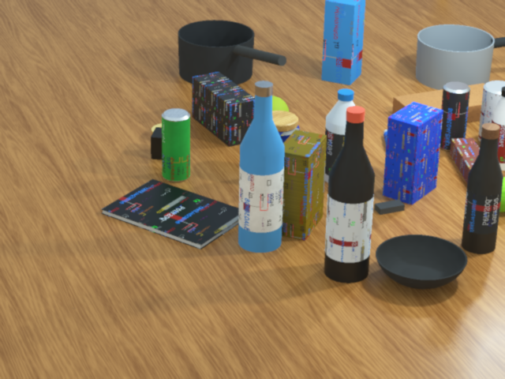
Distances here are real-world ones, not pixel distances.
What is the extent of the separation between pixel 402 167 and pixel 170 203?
43.1 cm

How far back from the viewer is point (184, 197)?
262.8 cm

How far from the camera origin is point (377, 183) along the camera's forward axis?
8.915ft

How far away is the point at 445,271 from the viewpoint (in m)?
2.411

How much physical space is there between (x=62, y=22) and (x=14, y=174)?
832mm

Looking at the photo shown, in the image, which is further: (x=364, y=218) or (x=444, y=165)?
(x=444, y=165)

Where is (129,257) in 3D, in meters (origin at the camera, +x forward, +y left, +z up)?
(2.447, 0.213, -0.116)

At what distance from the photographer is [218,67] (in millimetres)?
3097

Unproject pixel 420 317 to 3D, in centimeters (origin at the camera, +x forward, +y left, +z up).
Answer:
(229.4, -27.2, -20.6)

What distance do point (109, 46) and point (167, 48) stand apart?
5.40 inches

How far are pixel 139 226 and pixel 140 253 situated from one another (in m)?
0.095

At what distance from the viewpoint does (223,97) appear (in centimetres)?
283.8

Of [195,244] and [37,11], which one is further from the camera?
[37,11]

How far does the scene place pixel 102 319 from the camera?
89.28 inches

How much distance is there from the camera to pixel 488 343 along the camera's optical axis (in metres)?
2.227

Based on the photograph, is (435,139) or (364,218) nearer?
(364,218)

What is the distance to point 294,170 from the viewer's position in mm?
2458
